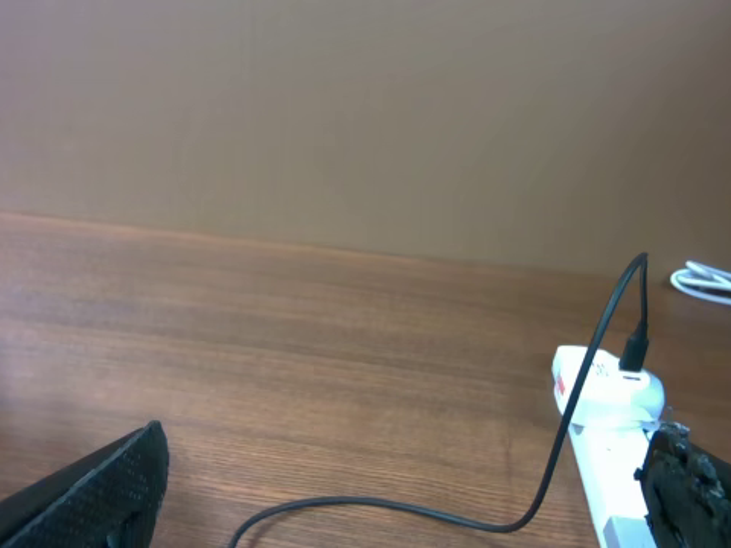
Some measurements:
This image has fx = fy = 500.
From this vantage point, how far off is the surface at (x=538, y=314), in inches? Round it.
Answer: roughly 21 inches
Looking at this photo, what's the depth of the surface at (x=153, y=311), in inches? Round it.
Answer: roughly 19 inches
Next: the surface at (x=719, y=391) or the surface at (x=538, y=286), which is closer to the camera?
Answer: the surface at (x=719, y=391)
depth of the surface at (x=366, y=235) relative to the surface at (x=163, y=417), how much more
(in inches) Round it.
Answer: roughly 11 inches
